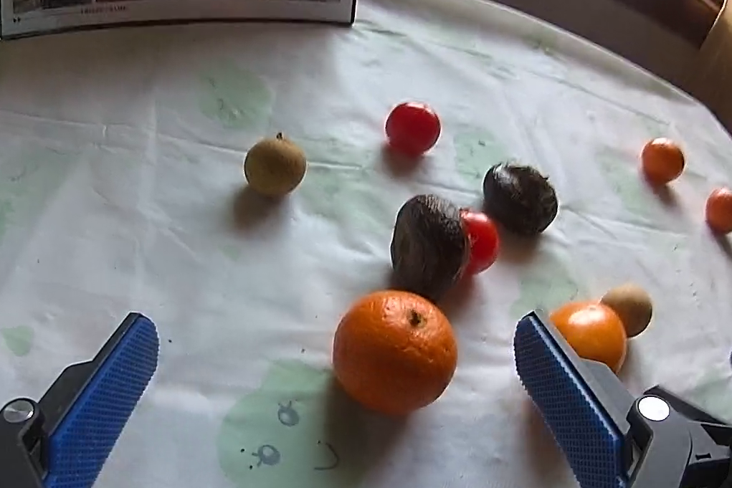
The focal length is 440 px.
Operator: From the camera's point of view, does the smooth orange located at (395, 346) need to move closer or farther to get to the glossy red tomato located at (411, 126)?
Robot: farther
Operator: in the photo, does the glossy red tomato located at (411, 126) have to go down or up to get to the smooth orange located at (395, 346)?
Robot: down
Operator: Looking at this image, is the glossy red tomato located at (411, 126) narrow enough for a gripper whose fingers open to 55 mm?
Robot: yep
